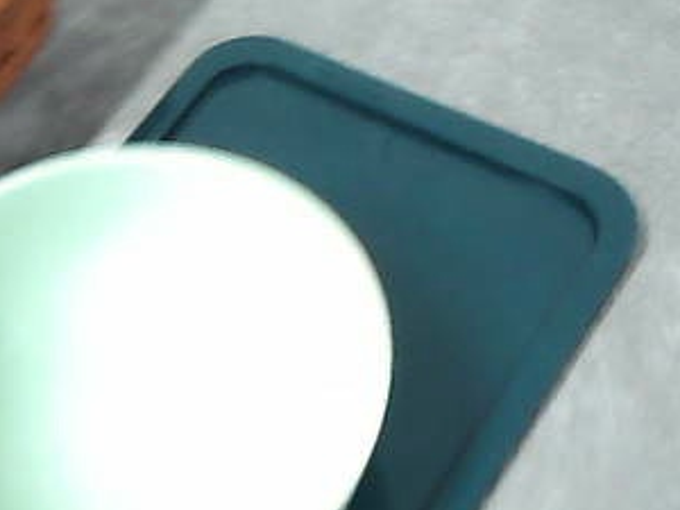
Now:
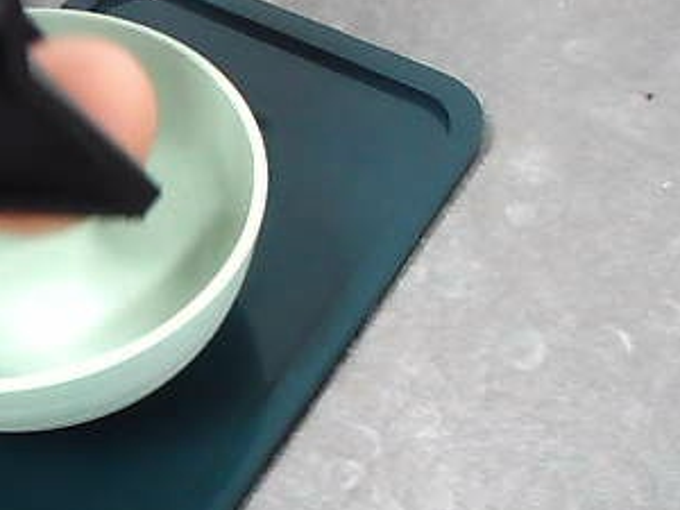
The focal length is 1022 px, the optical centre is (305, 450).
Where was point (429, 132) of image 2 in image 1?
[574, 239]
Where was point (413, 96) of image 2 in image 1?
[556, 191]
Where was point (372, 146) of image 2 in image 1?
[508, 254]
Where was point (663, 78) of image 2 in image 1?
out of view
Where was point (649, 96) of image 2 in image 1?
out of view
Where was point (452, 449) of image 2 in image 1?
out of view
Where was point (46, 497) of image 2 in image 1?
out of view
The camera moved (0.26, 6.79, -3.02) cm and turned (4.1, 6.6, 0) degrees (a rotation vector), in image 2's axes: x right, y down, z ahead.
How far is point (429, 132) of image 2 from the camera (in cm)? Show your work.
In image 1: (574, 239)
Lens distortion: small
Without the rotation = (574, 239) rotated by (-4.1, -6.6, 0) degrees = (449, 318)
Shift in y = 318 − 132 = 186 px
Pixels from centre = 318 − 450 = -132 px
Depth = (focal length × move down − pixels from centre × move ahead) ÷ shift = (1022 × 6.79 − (-132) × (-3.02)) ÷ 186 = (6939.38 − 398.64) ÷ 186 = 6540.74 ÷ 186 = 35.2 cm
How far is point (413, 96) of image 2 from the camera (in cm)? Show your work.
In image 1: (556, 191)
Lens distortion: small
Without the rotation = (556, 191) rotated by (-4.1, -6.6, 0) degrees = (431, 272)
Shift in y = 272 − 96 = 176 px
Pixels from centre = 272 − 450 = -178 px
Depth = (focal length × move down − pixels from centre × move ahead) ÷ shift = (1022 × 6.79 − (-178) × (-3.02)) ÷ 176 = (6939.38 − 537.56) ÷ 176 = 6401.82 ÷ 176 = 36.4 cm
